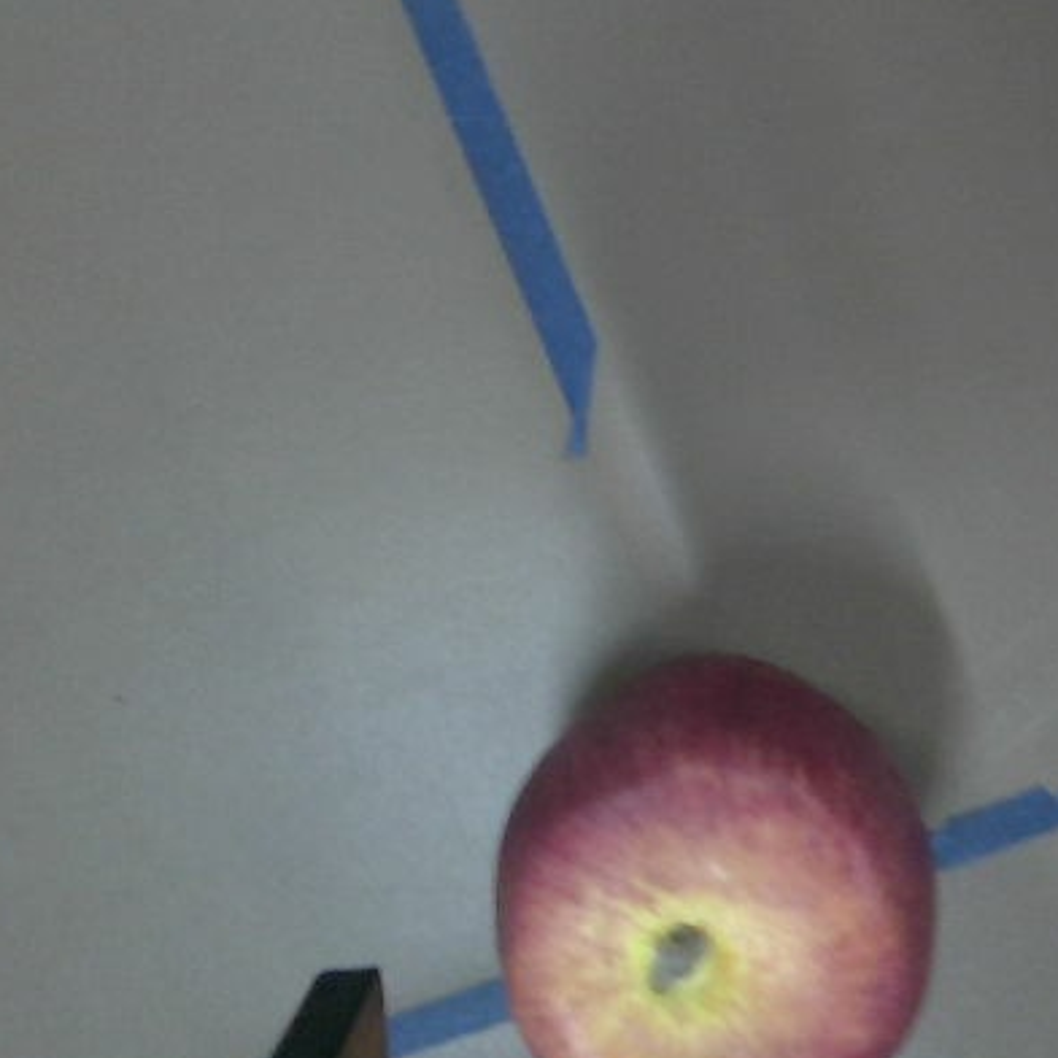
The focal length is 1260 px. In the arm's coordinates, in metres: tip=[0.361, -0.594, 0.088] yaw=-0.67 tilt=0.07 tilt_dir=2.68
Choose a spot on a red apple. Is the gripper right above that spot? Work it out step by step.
Red apple: at (719, 902)
Spot straight below the gripper: (758, 899)
Error right in the image ≈ -0.006 m
Error up in the image ≈ -0.001 m
Image right, in the arm's axes = (cos(yaw), sin(yaw)) = (cos(-0.67), sin(-0.67)) = (0.784, -0.621)
Image up, in the arm's axes = (-sin(yaw), cos(yaw)) = (0.621, 0.784)
Move = error right * image right + error up * image up = -0.006 * (0.784, -0.621) + (-0.001) * (0.621, 0.784) = (-0.005, 0.003) m
Goal = tip + move = (0.361, -0.594) + (-0.005, 0.003) = (0.356, -0.591) m
Distance to move = sqrt((-0.005)^2 + 0.003^2) = 0.006 m
Lined up (within 0.02 m)? 0.006 < 0.02, so yes
